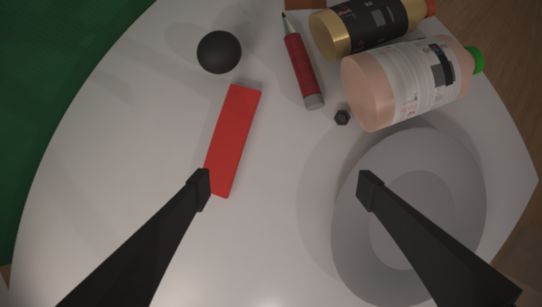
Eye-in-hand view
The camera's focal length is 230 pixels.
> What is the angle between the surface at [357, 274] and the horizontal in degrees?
19
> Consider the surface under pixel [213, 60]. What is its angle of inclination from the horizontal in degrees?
48
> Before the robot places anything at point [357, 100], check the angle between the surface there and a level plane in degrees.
90
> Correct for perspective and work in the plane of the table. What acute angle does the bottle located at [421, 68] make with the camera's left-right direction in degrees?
19
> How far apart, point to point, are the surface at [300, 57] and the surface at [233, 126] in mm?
87
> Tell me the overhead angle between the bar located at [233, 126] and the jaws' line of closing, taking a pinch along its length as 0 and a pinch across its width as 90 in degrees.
73
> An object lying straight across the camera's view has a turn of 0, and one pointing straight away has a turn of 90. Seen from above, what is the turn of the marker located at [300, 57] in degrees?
75
